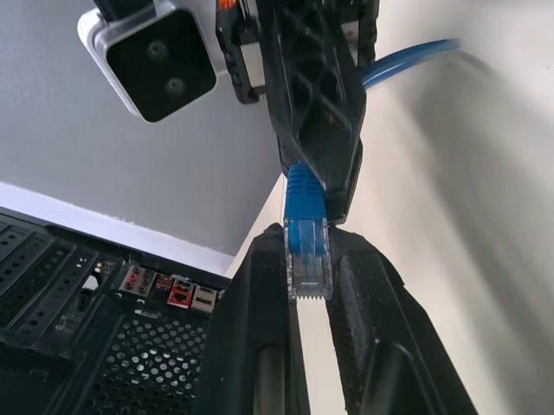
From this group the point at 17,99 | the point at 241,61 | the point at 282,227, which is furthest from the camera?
the point at 17,99

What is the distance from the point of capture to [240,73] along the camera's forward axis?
0.141 meters

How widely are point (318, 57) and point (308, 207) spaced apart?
0.147 ft

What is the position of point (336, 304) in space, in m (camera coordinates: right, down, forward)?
(0.014, 0.023, 0.082)

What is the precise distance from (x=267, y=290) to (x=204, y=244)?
87.2cm

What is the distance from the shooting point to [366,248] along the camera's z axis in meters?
0.079

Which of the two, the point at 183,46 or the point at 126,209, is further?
the point at 126,209

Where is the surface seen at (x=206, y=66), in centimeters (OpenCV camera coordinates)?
(-3.3, -6.6, 15.7)

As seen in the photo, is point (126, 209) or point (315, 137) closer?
point (315, 137)

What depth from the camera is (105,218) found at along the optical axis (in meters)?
0.864

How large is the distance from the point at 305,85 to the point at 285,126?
13mm

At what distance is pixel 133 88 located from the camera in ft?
0.484

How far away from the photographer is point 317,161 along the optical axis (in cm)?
9.2

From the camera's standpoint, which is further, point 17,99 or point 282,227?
point 17,99

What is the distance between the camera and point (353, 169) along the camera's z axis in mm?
91

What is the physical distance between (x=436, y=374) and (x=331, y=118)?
6.5 cm

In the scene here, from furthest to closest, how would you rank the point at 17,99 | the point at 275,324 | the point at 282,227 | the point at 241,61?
the point at 17,99
the point at 241,61
the point at 282,227
the point at 275,324

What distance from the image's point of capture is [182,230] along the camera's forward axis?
0.894m

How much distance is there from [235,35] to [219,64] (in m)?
0.030

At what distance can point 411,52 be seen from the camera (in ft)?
0.508

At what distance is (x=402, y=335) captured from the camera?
2.38 inches

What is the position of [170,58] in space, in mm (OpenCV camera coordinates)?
(-46, -66, 148)

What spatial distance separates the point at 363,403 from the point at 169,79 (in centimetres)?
14.6
